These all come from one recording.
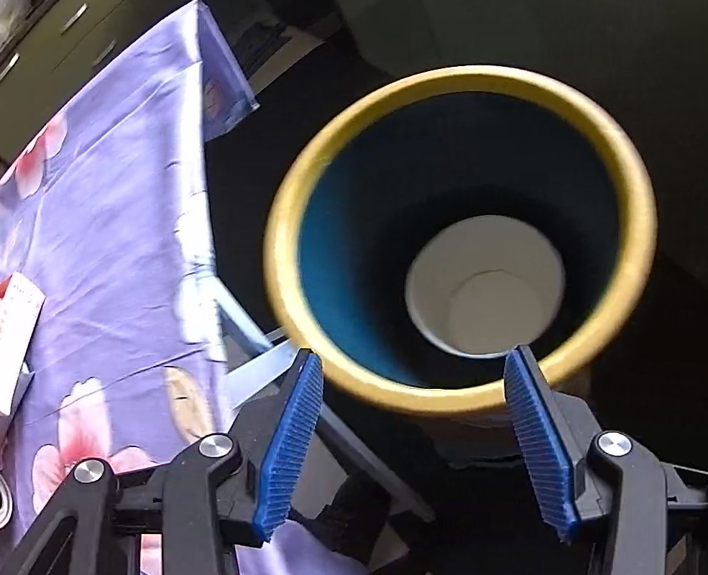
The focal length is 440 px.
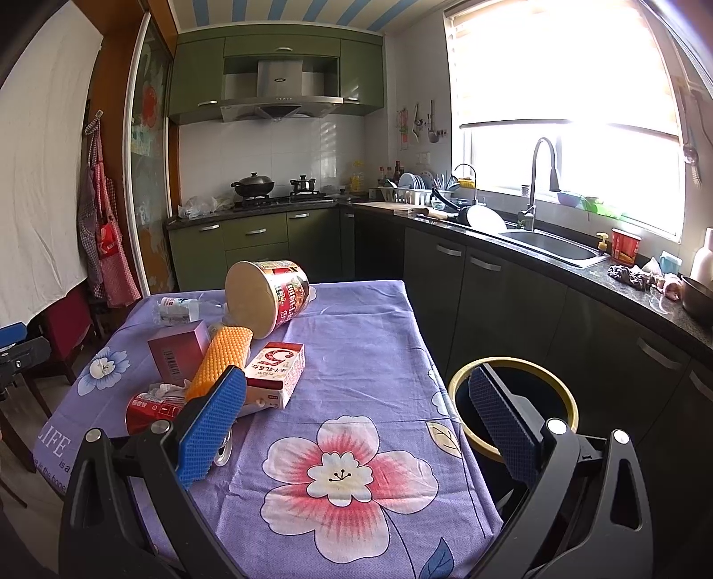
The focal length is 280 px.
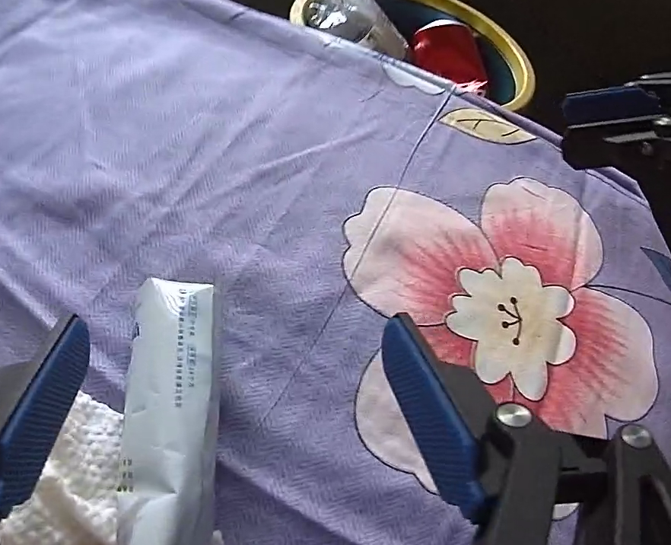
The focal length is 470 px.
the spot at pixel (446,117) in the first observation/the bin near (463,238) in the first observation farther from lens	the bin near (463,238) in the first observation
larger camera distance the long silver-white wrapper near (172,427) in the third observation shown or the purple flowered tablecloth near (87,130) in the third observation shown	the purple flowered tablecloth
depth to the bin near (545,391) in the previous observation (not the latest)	39.0 centimetres
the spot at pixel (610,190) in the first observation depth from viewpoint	23.0 centimetres
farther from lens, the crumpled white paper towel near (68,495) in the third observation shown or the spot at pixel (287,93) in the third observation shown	the spot at pixel (287,93) in the third observation shown
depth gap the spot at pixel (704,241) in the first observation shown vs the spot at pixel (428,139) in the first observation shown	24.8 centimetres
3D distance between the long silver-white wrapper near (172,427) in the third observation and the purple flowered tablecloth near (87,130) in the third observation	15.8 centimetres
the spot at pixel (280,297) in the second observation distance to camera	42.2 centimetres
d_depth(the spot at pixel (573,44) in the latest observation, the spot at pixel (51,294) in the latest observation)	57.3 centimetres
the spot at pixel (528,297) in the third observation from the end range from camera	37.2 centimetres
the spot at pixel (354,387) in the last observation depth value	16.5 centimetres
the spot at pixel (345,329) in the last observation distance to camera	17.6 centimetres
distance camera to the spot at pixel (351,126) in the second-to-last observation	226.7 centimetres
